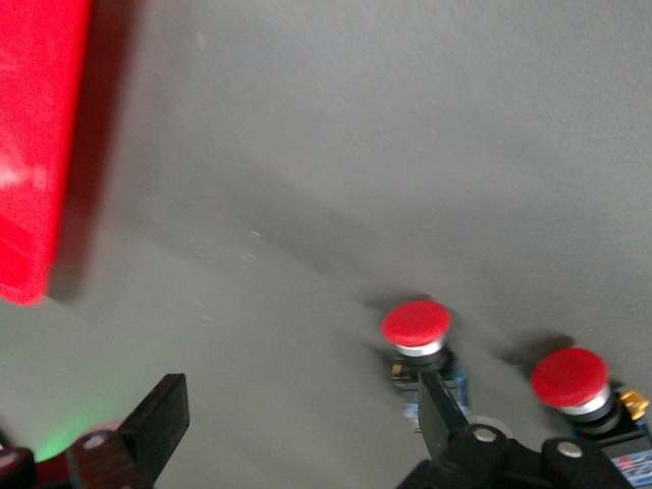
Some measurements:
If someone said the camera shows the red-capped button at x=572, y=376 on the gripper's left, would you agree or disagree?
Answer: disagree
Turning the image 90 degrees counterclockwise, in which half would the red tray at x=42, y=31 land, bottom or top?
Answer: bottom
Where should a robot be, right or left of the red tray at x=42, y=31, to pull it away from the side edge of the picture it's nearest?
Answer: right
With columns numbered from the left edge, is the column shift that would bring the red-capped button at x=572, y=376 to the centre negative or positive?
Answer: negative
